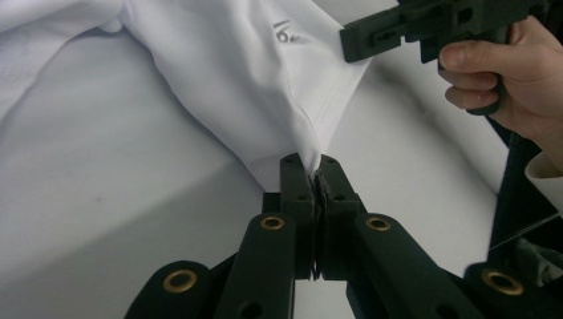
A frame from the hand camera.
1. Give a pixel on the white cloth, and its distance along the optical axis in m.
233,85, 0.115 m
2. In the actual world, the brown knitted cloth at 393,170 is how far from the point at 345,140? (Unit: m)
No brown knitted cloth in view, so I can't say.
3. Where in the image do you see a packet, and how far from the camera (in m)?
I can't find the packet in this picture.
